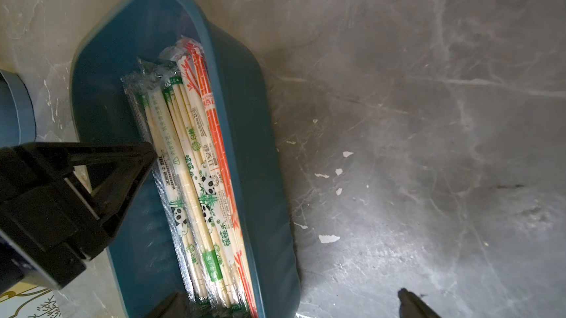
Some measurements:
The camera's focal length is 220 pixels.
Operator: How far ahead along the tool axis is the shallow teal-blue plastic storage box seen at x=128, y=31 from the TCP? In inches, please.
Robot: 4.3
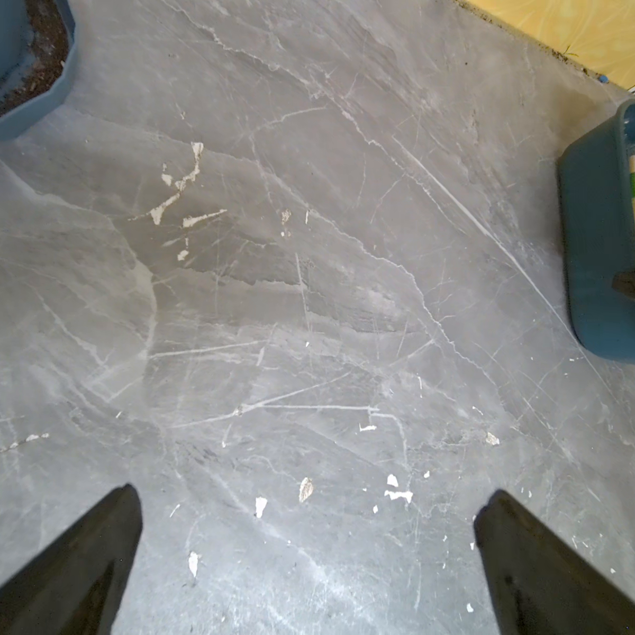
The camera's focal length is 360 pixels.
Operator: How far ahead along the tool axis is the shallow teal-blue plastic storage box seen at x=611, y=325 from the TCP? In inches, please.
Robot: 8.4
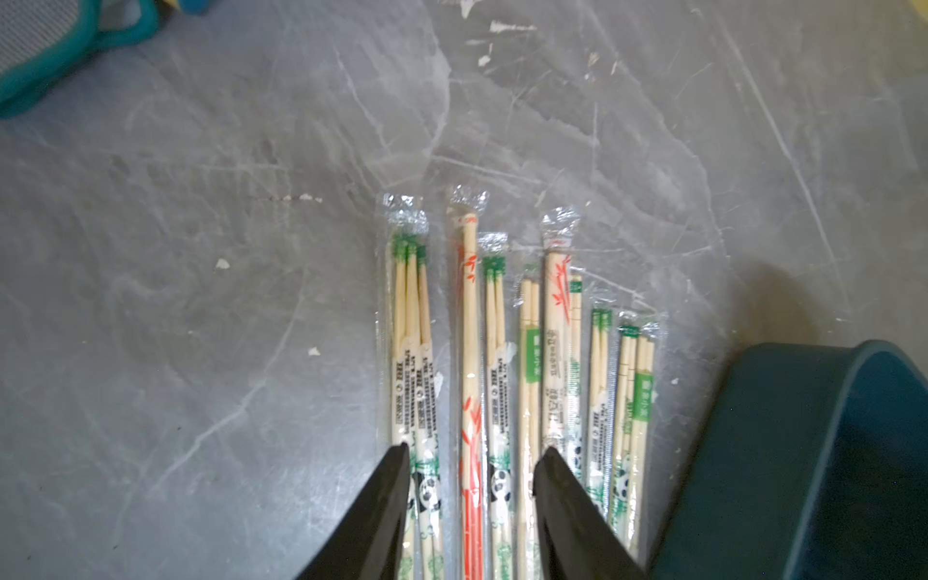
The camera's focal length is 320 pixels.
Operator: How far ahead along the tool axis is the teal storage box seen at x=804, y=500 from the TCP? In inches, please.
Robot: 1.4
